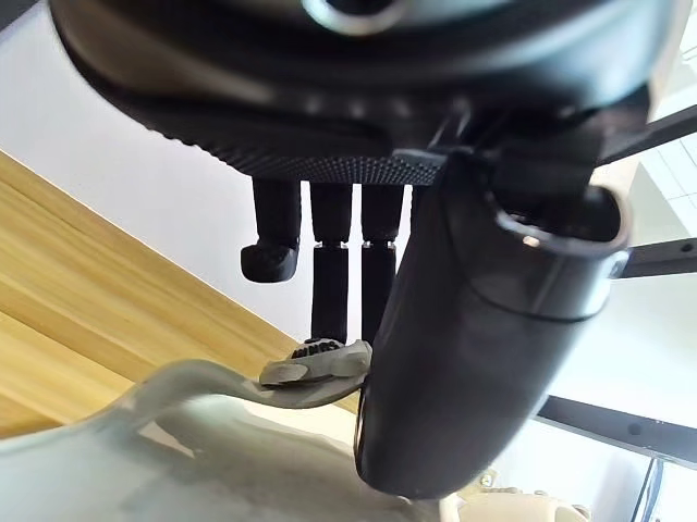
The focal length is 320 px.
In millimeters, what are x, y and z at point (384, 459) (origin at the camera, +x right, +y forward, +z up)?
(5, 66, -37)

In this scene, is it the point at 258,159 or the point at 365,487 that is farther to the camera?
the point at 365,487

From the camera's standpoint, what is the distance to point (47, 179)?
0.688 ft

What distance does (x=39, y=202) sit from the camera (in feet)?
0.606

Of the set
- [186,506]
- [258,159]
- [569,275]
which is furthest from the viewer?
[186,506]

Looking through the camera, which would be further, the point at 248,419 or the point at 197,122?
the point at 248,419

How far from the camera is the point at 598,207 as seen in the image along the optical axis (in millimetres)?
48

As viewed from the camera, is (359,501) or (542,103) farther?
(359,501)

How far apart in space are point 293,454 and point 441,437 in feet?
0.310

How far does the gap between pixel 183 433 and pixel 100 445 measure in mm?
28

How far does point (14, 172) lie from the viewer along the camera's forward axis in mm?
185

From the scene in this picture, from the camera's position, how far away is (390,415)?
0.202 ft

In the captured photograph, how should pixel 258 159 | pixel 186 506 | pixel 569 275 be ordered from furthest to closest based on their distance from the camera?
1. pixel 186 506
2. pixel 258 159
3. pixel 569 275

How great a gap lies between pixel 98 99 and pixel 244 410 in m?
0.248

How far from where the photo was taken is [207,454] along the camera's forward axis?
0.122 m

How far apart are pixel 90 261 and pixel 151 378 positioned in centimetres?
10.2

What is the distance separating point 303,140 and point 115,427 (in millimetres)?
137

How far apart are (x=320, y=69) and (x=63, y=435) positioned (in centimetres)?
15.4

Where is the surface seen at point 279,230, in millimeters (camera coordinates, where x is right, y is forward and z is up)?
(-33, 130, 20)

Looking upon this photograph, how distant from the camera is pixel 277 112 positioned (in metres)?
0.045

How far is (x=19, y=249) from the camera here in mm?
168

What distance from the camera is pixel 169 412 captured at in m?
0.123

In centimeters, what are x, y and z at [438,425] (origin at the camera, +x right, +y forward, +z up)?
(1.3, 5.6, -2.5)
